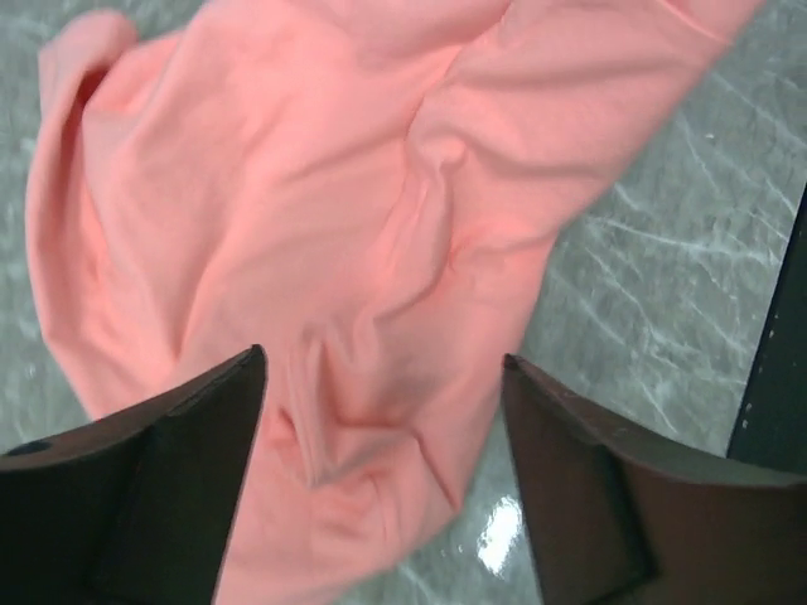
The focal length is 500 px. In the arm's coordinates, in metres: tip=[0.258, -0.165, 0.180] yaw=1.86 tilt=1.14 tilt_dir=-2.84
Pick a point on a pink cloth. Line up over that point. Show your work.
Pink cloth: at (337, 183)
Going straight down, the gripper lands at: (397, 401)
Error right in the image ≈ -0.045 m
Error up in the image ≈ 0.152 m
Image right, in the arm's axes = (cos(yaw), sin(yaw)) = (cos(1.86), sin(1.86)) = (-0.285, 0.958)
Image up, in the arm's axes = (-sin(yaw), cos(yaw)) = (-0.958, -0.285)
Move = error right * image right + error up * image up = -0.045 * (-0.285, 0.958) + 0.152 * (-0.958, -0.285) = (-0.133, -0.086) m
Target = tip + move = (0.258, -0.165) + (-0.133, -0.086) = (0.125, -0.251) m
Length of the move = sqrt((-0.133)^2 + (-0.086)^2) = 0.158 m
Lined up already (within 0.02 m)? 0.158 >= 0.02, so no
